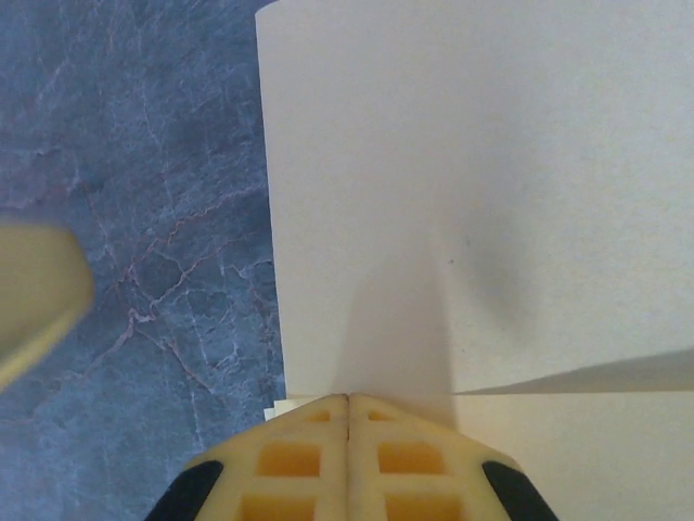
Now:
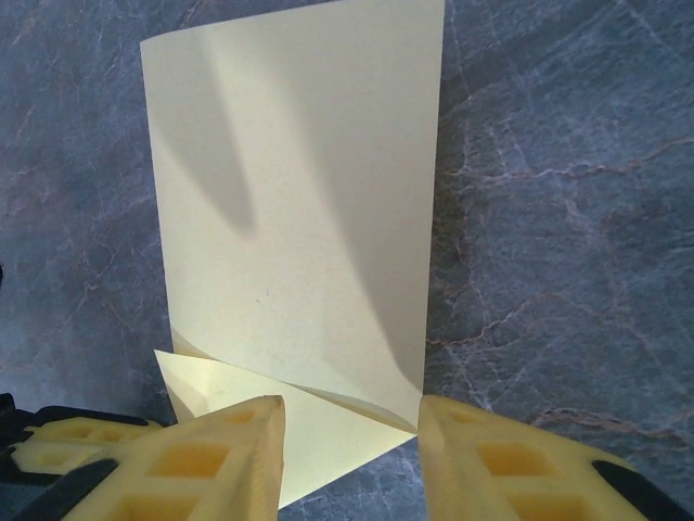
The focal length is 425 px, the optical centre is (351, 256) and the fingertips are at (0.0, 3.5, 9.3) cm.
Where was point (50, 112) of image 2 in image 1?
[91, 67]
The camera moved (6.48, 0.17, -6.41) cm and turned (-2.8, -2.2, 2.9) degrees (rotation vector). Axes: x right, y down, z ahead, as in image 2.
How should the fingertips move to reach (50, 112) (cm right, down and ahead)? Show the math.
In image 1: (91, 67)
Lens distortion: small
Without the rotation = (91, 67) rotated by (2.8, 2.2, -2.9) degrees = (98, 59)
Parallax in y = 59 − 112 = -53 px
Pixels from centre = 59 − 256 = -197 px
Depth = (focal length × move down − pixels from centre × move ahead) / parallax = (425 × 0.17 − (-197) × (-6.41)) / (-53) = (72.25 − 1262.77) / (-53) = -1190.52 / (-53) = 22.5 cm
Right of the camera ≈ -16.1 cm
Down from the camera ≈ -7.7 cm
Offset = (right, down, depth) − fingertips = (-16.1, -7.7, 22.5) − (0.0, 3.5, 9.3) = (-16.1, -11.2, 13.2) cm
Would the fingertips close on that exact spot? no
